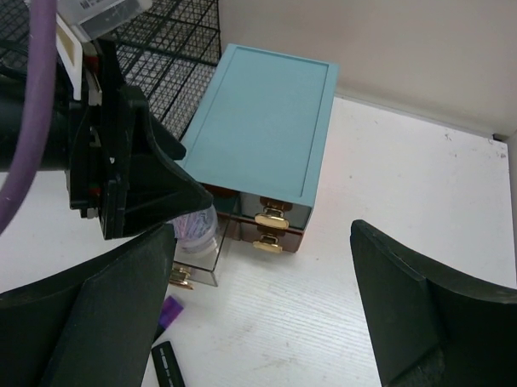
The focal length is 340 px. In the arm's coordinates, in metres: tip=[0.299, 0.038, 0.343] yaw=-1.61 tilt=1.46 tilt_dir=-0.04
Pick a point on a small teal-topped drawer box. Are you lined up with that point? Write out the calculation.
Small teal-topped drawer box: at (263, 123)
Spot straight below the gripper: (254, 345)
Error right in the picture: about 0.002 m
Error up in the picture: about 0.223 m
Picture right, in the arm's axes = (cos(yaw), sin(yaw)) = (cos(-1.61), sin(-1.61)) = (-0.039, -0.999)
Picture up, in the arm's axes = (-sin(yaw), cos(yaw)) = (0.999, -0.039)
Move = error right * picture right + error up * picture up = 0.002 * (-0.039, -0.999) + 0.223 * (0.999, -0.039) = (0.223, -0.011) m
New position = tip + move = (0.299, 0.038) + (0.223, -0.011) = (0.522, 0.027) m
Distance to move = sqrt(0.223^2 + (-0.011)^2) = 0.223 m
Lined up (within 0.02 m)? 0.223 >= 0.02, so no
